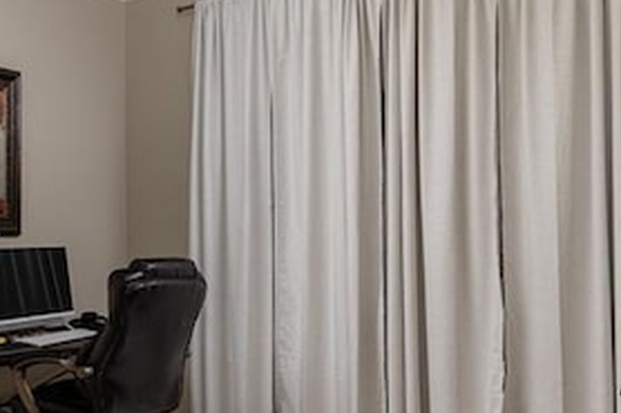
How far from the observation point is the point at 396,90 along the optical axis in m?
3.12

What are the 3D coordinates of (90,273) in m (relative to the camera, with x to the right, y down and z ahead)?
(-1.29, 0.39, 3.70)

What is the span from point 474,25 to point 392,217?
875mm

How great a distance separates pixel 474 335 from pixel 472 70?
3.65 feet

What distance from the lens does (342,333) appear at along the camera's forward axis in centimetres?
319

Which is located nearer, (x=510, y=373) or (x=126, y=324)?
(x=126, y=324)

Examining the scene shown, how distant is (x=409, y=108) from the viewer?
308cm

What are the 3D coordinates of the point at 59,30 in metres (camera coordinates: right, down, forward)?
(-1.41, -0.98, 3.54)

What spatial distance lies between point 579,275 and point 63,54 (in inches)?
109

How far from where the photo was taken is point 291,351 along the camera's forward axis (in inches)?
131

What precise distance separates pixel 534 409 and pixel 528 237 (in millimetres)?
679

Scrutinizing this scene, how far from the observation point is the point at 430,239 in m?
2.99

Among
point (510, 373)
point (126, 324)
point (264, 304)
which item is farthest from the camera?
point (264, 304)

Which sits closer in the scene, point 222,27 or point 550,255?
point 550,255

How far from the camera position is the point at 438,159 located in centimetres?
299

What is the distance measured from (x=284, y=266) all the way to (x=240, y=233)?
0.31 m

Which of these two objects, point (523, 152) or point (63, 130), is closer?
point (523, 152)

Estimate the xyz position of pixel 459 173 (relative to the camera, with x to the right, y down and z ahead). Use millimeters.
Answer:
(608, -137, 2986)

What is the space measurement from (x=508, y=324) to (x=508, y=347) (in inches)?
3.6

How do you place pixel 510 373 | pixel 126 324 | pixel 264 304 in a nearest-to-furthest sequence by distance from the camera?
pixel 126 324 → pixel 510 373 → pixel 264 304

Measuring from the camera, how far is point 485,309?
2896 mm

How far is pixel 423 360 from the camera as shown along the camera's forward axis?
3.04 m

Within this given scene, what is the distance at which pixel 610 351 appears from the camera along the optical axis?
8.73 ft
